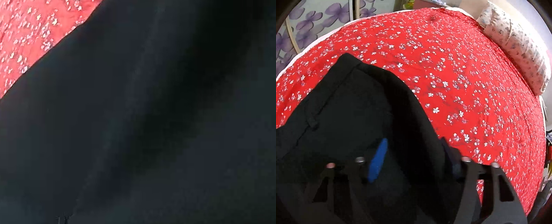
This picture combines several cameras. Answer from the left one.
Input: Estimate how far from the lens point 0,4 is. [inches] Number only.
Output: 21.5
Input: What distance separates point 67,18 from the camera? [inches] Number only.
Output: 8.9
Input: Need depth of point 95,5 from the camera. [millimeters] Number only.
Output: 198
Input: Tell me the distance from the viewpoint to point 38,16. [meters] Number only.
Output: 0.286
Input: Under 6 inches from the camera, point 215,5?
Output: Yes
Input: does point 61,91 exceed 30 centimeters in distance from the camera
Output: No
